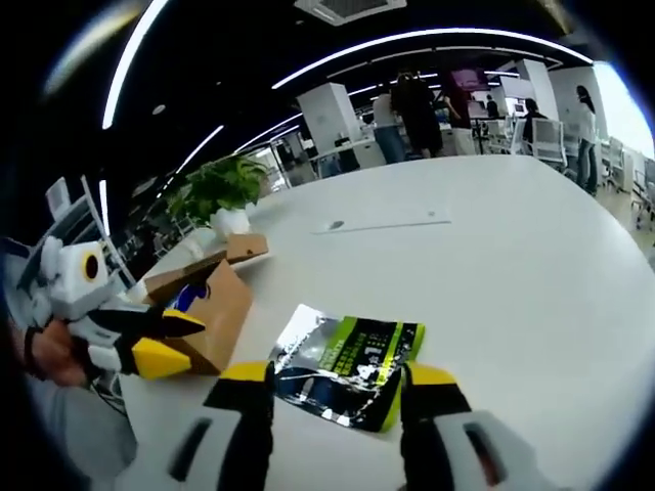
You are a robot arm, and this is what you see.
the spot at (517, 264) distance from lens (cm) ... 20.5
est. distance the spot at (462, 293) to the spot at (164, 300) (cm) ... 55.5
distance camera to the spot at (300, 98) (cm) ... 443.3
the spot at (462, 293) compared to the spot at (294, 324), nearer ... spot at (462, 293)
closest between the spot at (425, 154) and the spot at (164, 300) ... spot at (164, 300)
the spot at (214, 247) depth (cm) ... 76.8
